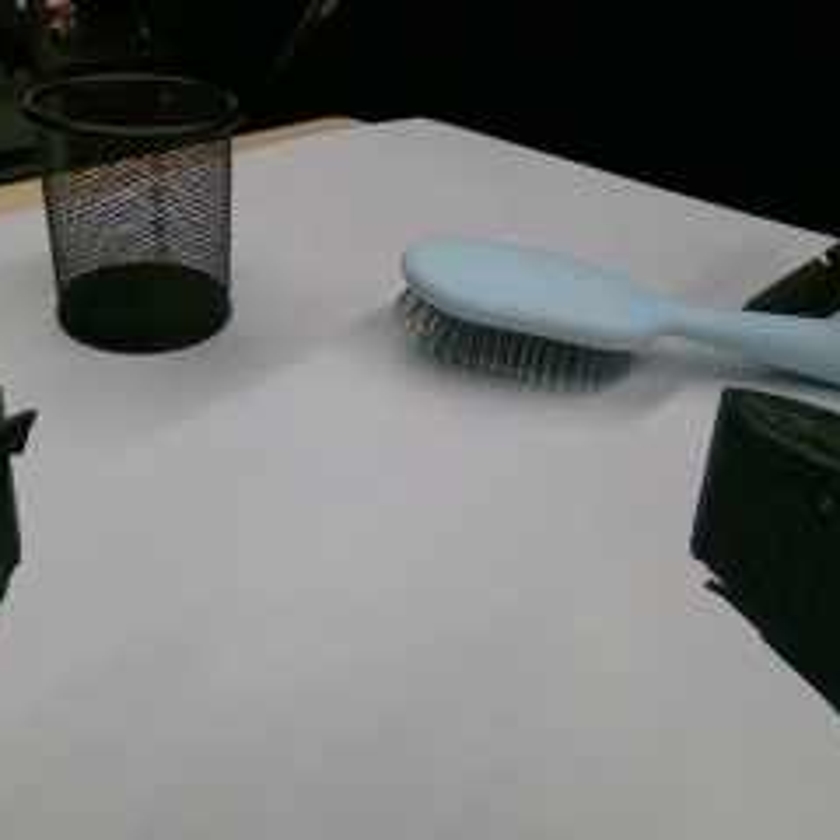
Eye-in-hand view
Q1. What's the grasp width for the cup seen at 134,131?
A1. Roughly 7.6 cm.

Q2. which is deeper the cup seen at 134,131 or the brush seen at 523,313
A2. The brush lies farther out.

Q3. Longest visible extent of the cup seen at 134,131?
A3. My estimate is 12.4 cm.

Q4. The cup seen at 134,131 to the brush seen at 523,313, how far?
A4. I'd say 17.2 cm.

